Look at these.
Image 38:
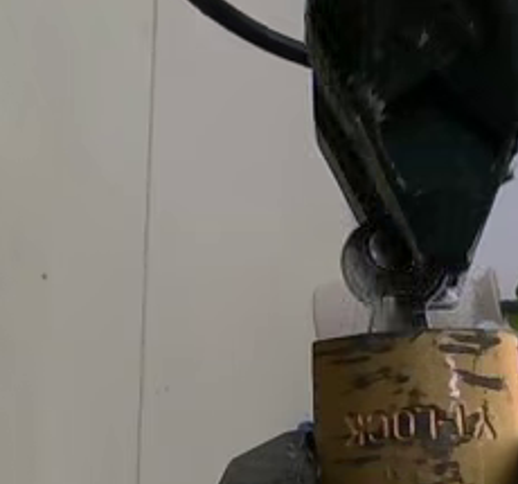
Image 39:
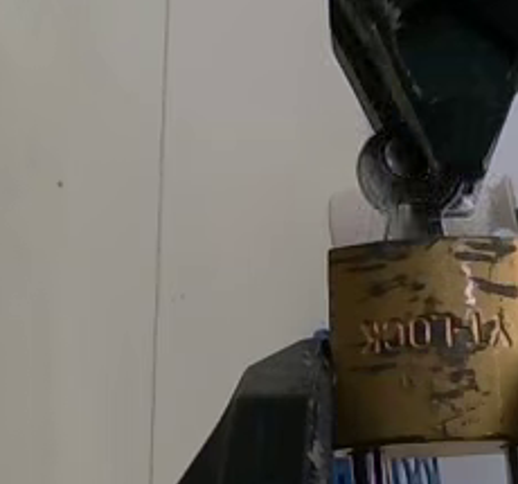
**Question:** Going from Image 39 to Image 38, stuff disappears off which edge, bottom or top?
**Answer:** Bottom.

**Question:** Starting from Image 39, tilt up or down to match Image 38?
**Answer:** Up.

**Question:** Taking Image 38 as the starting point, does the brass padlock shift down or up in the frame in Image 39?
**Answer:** Up.

